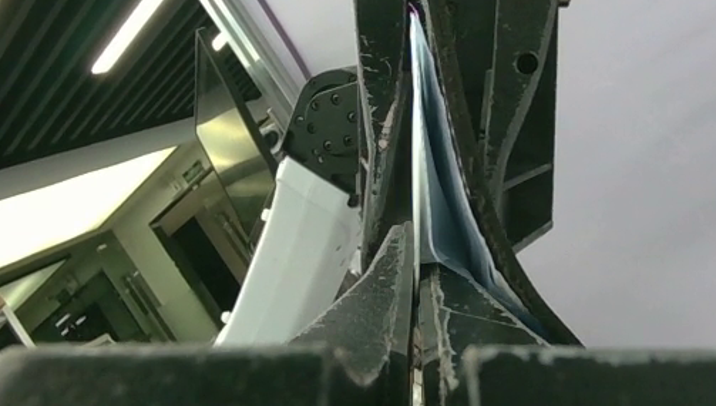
Estimate the depth separation of point (77, 64) relative to point (652, 61). Measure in feet.
about 9.3 feet

is point (26, 49) nearer to camera compared to point (621, 232)
nope

Q: distance between point (621, 232) and point (652, 61) (feet)?
about 0.6 feet

What's the z-distance of point (20, 143) from the camera (feet)?
about 12.3 feet

Give me the range from the camera to point (373, 84). Measure in feet.
about 0.7 feet

How far would I have to move to get from point (373, 84) to point (20, 143) in a straight line (feet)?
about 13.2 feet

i need the depth for point (172, 254)
Measure in feet.
about 15.3 feet

What's the spatial distance between point (26, 49) and point (172, 254) (feet)?
about 6.6 feet

